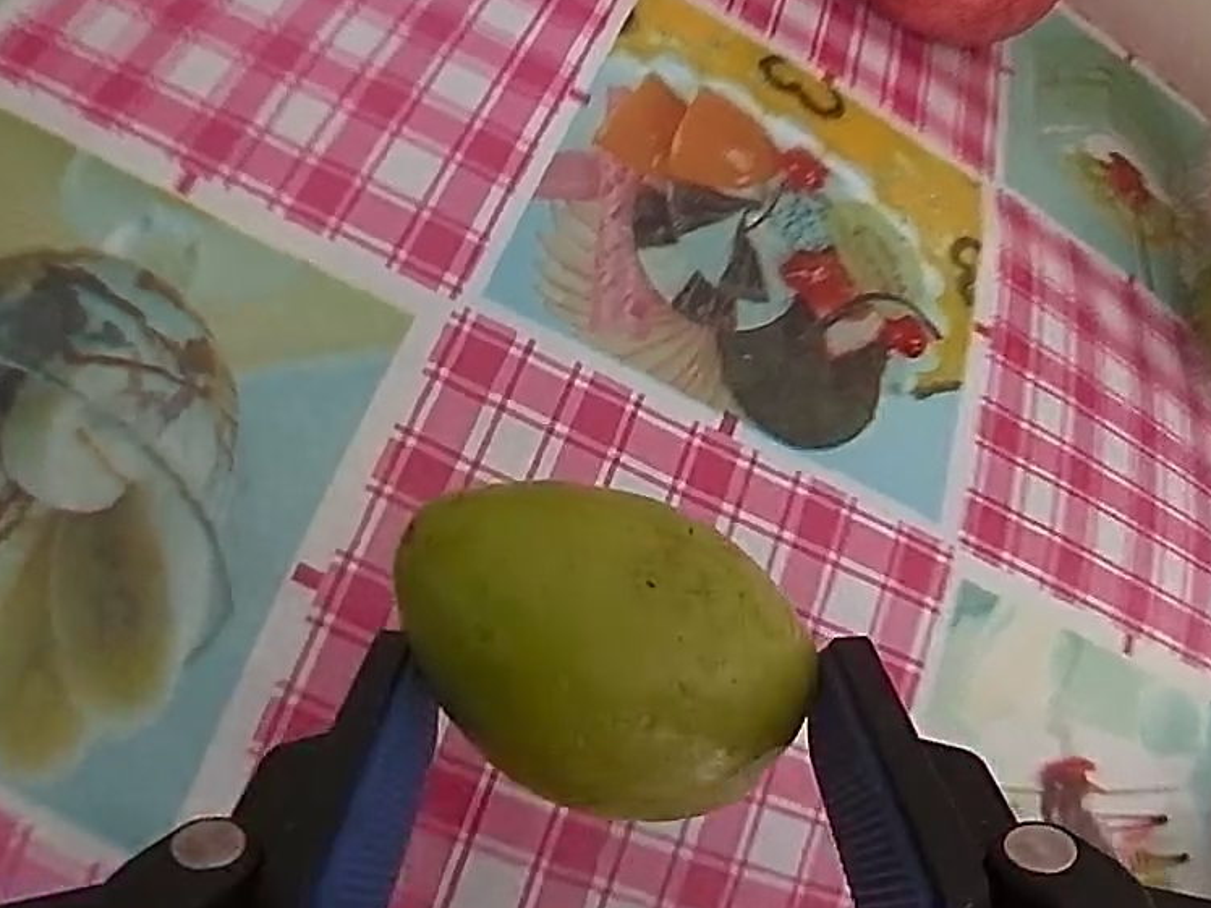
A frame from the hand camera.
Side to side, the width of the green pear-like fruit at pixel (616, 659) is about 4.8 centimeters.
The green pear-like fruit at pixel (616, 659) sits 9.7 centimeters from the camera.
